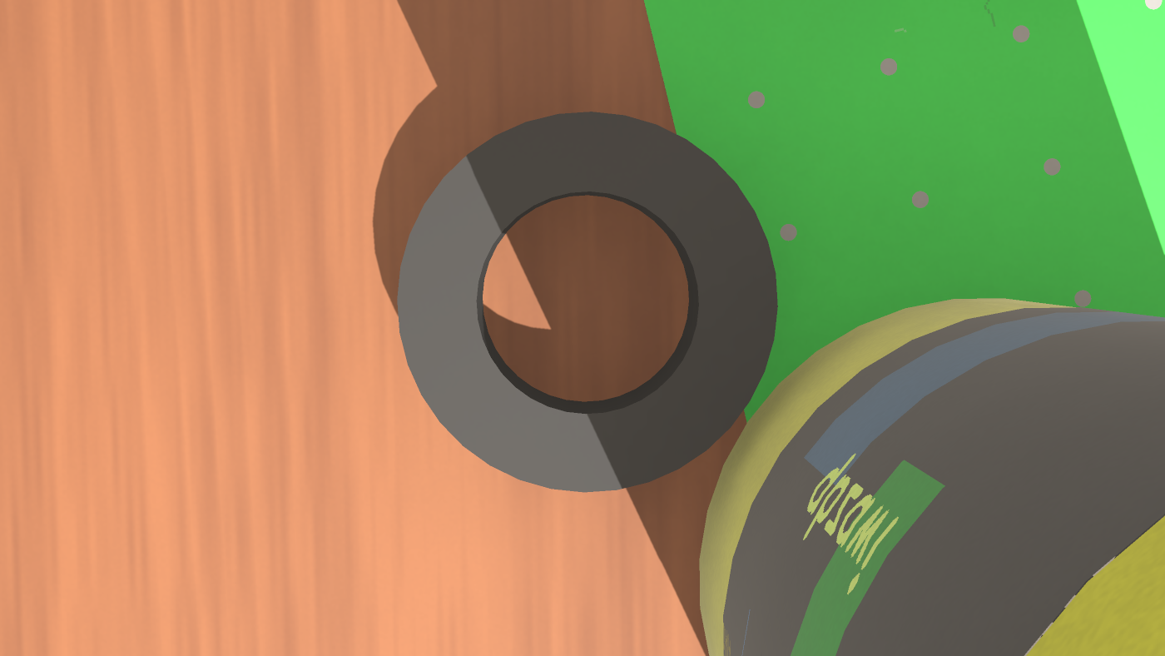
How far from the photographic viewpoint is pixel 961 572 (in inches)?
5.16

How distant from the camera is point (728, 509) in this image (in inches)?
9.61

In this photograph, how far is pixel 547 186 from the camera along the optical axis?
0.24 meters

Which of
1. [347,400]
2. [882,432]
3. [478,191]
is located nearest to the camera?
[882,432]

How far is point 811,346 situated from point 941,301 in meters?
0.02

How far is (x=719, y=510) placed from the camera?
25.3 centimetres

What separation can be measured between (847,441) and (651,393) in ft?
0.18

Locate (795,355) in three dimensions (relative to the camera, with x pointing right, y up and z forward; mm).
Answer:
(33, -4, 264)

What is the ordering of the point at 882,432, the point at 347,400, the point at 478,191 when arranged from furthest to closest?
the point at 347,400 > the point at 478,191 > the point at 882,432

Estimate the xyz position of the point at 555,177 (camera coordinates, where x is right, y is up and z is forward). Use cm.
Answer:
(-0.4, 2.2, 24.3)

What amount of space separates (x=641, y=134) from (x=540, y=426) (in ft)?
0.15

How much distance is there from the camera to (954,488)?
148mm

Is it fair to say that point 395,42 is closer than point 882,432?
No

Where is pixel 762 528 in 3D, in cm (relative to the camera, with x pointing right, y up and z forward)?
(2.2, -2.5, 21.0)

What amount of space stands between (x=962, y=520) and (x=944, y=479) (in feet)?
0.04

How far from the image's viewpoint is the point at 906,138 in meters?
0.26

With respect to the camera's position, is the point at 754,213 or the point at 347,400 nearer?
the point at 754,213

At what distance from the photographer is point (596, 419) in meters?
0.24

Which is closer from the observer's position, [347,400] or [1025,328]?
[1025,328]

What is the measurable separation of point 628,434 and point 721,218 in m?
0.03

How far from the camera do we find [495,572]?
26.6 centimetres

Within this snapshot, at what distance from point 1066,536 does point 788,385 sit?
0.14 m

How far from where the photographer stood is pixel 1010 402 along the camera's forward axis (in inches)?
6.32
